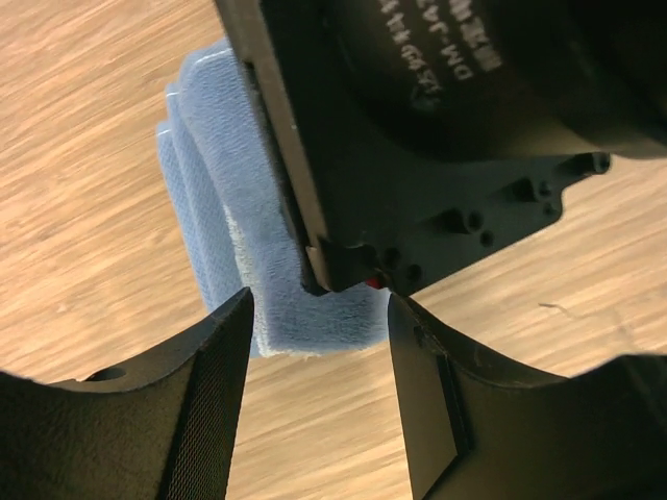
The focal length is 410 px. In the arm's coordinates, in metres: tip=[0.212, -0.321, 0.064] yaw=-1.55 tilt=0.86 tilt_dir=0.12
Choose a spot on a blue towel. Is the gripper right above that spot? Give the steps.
Blue towel: pixel (214, 161)
Spot straight below the gripper: (338, 286)
Error right in the picture ≈ -0.044 m
Error up in the picture ≈ 0.053 m
Picture right, in the arm's axes = (cos(yaw), sin(yaw)) = (cos(-1.55), sin(-1.55)) = (0.021, -1.000)
Picture up, in the arm's axes = (-sin(yaw), cos(yaw)) = (1.000, 0.021)
Move = error right × picture right + error up × picture up = -0.044 × (0.021, -1.000) + 0.053 × (1.000, 0.021) = (0.052, 0.045) m
Target = tip + move = (0.212, -0.321) + (0.052, 0.045) = (0.264, -0.276) m
Length of the move = √(0.052² + 0.045²) = 0.069 m
Lined up (within 0.02 m)? 0.069 ≥ 0.02, so no
